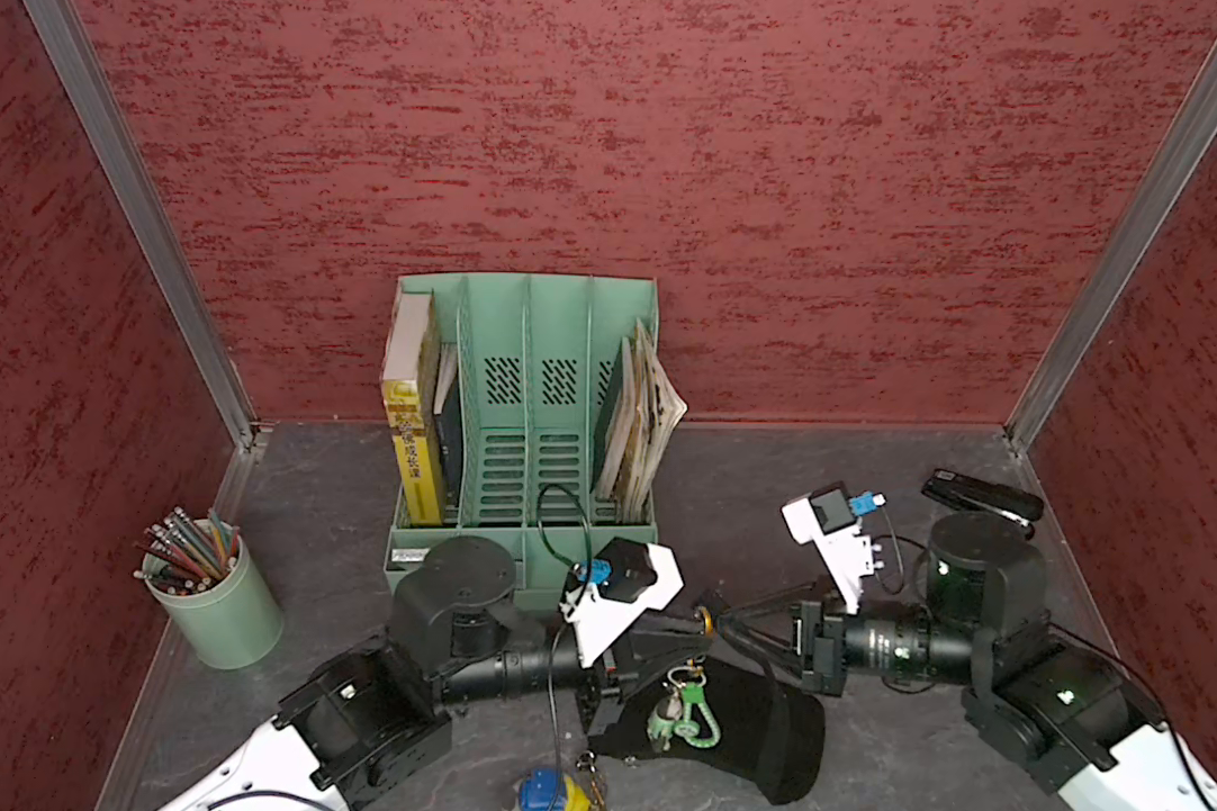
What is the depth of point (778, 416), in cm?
127.0
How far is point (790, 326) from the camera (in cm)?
112.0
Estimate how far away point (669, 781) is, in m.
0.90
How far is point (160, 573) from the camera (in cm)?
91.0
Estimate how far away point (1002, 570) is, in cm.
50.3
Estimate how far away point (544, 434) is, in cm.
120.9
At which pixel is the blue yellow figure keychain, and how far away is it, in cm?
(553, 803), 82.6 cm
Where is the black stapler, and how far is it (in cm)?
(1013, 512), 108.8 cm
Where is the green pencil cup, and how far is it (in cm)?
(210, 591), 86.0 cm
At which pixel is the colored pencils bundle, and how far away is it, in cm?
(181, 555), 91.0 cm
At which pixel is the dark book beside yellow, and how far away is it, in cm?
(447, 411), 99.8 cm
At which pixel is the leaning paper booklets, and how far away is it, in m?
(650, 407), 0.953 m
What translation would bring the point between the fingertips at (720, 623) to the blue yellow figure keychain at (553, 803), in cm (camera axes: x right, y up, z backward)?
-14.3, -20.9, -17.6
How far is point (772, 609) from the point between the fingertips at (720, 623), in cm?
5.0
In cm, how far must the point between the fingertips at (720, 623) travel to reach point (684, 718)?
8.6
